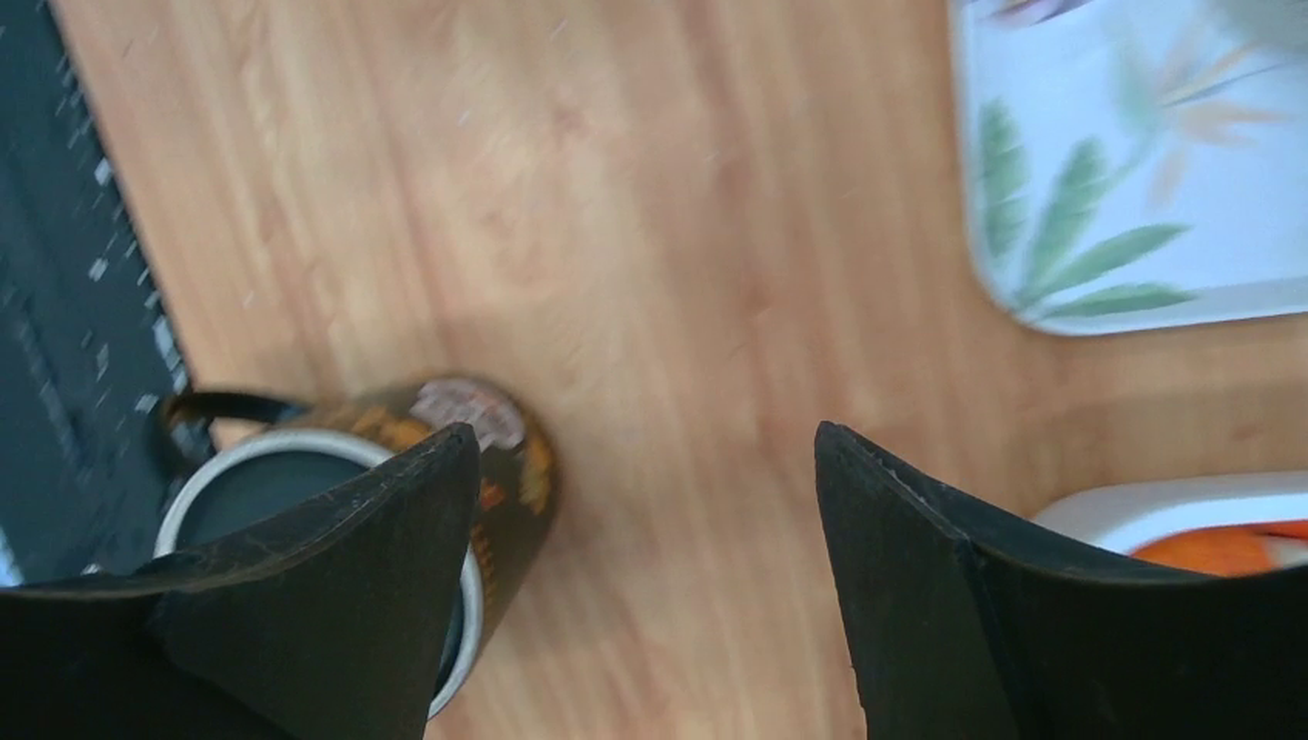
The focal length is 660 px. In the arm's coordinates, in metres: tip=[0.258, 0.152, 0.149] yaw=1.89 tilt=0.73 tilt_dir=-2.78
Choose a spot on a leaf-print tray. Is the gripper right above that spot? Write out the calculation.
Leaf-print tray: pixel (1132, 111)
Where the gripper would land: (650, 361)
Offset right in the picture ≈ 0.189 m
Offset up in the picture ≈ 0.099 m
Picture right, in the arm's axes = (cos(yaw), sin(yaw)) = (cos(1.89), sin(1.89)) = (-0.314, 0.949)
Picture up, in the arm's axes = (-sin(yaw), cos(yaw)) = (-0.949, -0.314)
Move = offset right × picture right + offset up × picture up = 0.189 × (-0.314, 0.949) + 0.099 × (-0.949, -0.314) = (-0.153, 0.148) m
Goal = tip + move = (0.258, 0.152) + (-0.153, 0.148) = (0.105, 0.300) m
Length of the move = √((-0.153)² + 0.148²) = 0.213 m
Lined up (within 0.02 m)? 0.213 ≥ 0.02, so no
